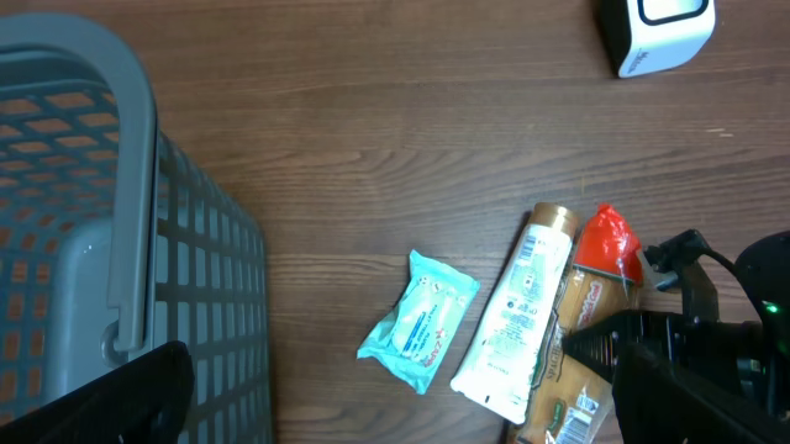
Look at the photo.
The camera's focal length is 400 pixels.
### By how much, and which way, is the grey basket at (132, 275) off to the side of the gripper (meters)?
left: 0.111

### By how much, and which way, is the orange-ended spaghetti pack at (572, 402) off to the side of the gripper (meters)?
right: 0.164

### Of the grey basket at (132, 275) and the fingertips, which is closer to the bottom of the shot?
the fingertips

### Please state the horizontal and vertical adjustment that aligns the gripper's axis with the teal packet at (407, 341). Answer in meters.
right: 0.011, down: 0.209

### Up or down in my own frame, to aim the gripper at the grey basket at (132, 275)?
down

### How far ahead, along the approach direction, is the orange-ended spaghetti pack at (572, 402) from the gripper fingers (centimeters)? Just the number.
19.0

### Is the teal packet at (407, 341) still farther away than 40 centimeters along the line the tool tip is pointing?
nope

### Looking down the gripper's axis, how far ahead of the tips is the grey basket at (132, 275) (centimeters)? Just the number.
7.1

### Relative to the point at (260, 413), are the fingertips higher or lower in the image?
higher

